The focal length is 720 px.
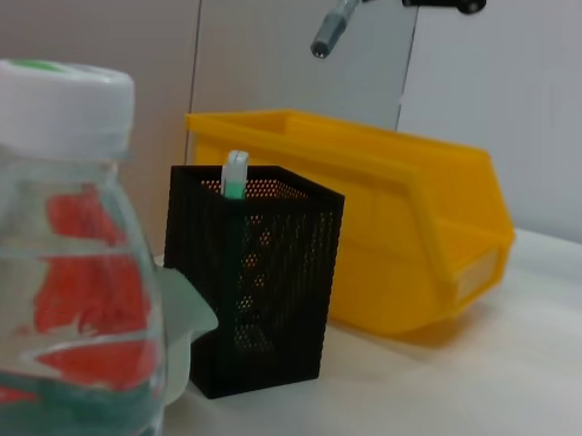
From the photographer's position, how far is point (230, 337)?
369 mm

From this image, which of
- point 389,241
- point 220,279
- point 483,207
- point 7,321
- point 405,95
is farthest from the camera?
point 405,95

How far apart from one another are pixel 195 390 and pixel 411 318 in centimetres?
15.2

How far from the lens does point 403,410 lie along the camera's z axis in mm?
393

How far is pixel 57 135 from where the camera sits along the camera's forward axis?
157mm

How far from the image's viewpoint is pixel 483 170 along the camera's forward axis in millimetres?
541

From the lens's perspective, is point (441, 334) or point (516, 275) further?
point (516, 275)

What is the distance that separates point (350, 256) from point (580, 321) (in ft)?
0.693

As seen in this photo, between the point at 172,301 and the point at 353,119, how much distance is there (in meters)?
0.480

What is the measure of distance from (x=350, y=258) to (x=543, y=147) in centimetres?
44.6

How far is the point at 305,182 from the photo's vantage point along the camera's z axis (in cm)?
41.2

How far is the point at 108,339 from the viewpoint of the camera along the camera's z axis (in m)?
0.168

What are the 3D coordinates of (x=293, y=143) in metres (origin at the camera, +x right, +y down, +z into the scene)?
(0.002, -0.049, 0.472)

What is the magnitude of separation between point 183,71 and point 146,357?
1.322 feet

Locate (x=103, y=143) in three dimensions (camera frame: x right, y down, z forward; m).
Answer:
(-0.042, -0.017, 0.163)

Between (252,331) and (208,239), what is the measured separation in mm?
55

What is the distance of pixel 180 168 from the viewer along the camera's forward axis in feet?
1.318

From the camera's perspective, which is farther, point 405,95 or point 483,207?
point 405,95

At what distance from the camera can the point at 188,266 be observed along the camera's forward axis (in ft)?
1.259

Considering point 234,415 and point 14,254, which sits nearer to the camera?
point 14,254

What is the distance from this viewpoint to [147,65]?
0.514 metres

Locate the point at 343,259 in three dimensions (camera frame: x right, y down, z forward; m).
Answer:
(0.035, 0.028, 0.477)

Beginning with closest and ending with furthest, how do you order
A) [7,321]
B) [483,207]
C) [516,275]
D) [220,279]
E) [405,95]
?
1. [7,321]
2. [220,279]
3. [483,207]
4. [516,275]
5. [405,95]
